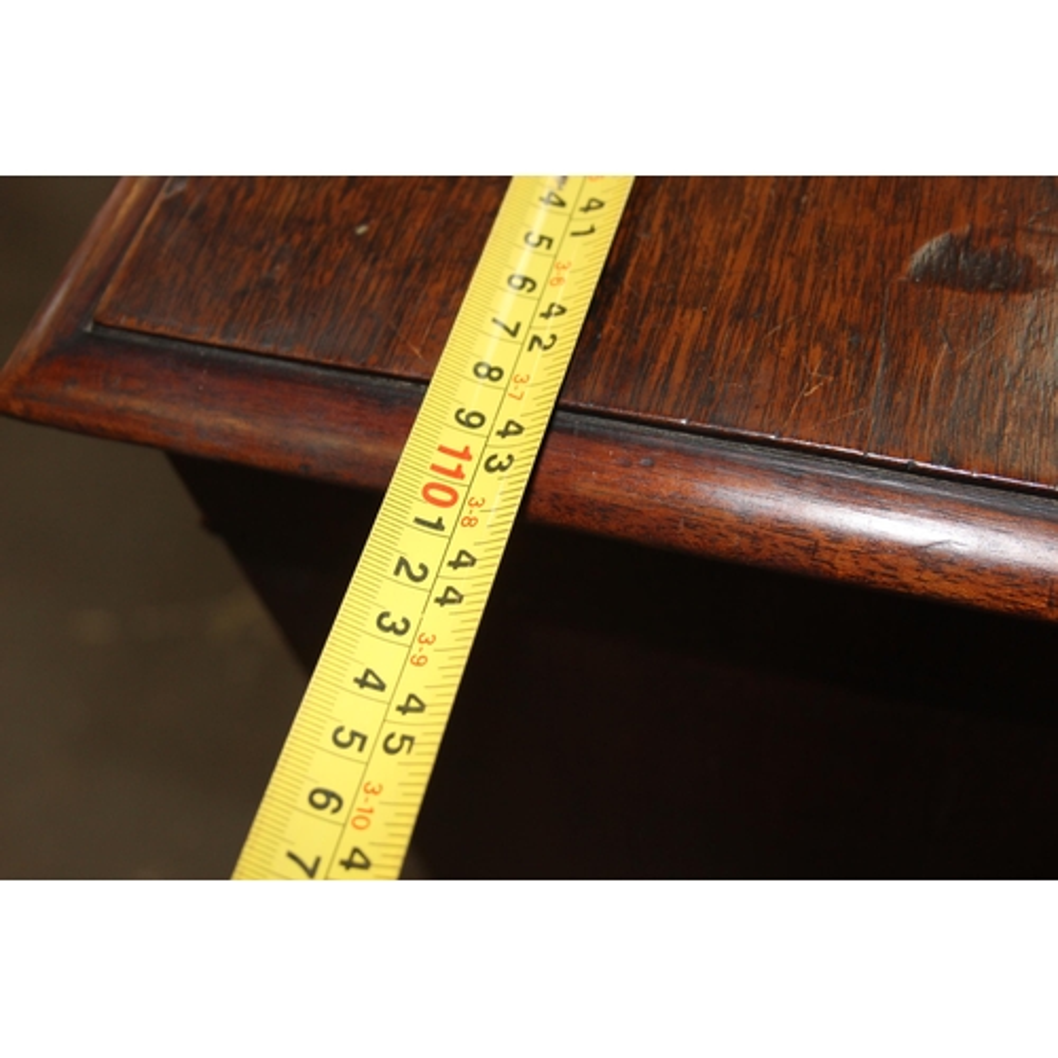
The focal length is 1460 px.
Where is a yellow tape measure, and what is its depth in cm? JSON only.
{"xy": [432, 544], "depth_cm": 25.8}
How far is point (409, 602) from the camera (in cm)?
25.5
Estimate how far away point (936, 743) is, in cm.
30.4
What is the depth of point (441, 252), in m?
0.29
